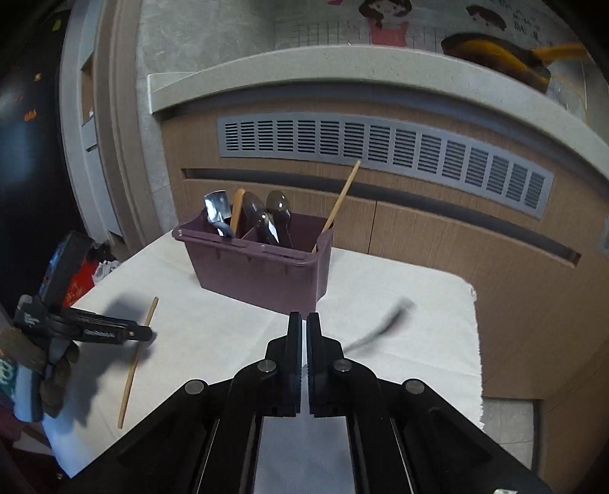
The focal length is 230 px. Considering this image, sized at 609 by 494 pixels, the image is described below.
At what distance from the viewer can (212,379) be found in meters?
0.211

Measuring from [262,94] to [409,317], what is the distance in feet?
1.334

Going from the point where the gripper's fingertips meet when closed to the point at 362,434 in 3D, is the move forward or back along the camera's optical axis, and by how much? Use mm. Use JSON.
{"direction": "back", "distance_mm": 84}

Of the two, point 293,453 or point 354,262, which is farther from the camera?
point 354,262

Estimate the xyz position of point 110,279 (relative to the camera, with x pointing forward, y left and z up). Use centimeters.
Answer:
(32.0, 35.3, -4.0)

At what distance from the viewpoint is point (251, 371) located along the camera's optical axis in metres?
0.074

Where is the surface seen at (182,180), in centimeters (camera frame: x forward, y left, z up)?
(49.3, 29.3, 18.7)

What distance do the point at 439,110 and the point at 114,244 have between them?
2.001 metres

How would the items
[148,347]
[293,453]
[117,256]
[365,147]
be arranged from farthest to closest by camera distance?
[117,256]
[365,147]
[148,347]
[293,453]

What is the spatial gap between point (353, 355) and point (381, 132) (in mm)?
294

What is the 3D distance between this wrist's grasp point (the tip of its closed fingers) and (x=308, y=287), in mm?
115

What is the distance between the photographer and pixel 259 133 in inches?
14.03

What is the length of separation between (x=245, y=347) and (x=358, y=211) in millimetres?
265

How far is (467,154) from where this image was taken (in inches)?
9.58

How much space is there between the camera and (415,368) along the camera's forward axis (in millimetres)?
217

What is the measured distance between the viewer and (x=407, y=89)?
232 millimetres

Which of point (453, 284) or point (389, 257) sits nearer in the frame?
point (453, 284)

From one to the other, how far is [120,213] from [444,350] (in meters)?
0.742

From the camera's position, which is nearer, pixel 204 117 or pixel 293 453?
pixel 293 453

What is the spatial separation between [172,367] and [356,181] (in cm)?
35.8

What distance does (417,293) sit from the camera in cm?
31.4

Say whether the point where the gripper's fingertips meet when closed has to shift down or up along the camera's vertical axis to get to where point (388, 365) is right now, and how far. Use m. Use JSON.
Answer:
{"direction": "down", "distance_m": 0.081}

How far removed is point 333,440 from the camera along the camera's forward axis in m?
0.161

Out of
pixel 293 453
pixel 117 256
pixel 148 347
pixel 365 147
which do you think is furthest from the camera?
pixel 117 256

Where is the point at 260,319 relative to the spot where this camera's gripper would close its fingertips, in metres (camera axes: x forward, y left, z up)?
(0.154, 0.055, -0.040)

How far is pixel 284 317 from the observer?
286 millimetres

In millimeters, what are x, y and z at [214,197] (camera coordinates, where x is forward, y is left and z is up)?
(299, 122, 83)
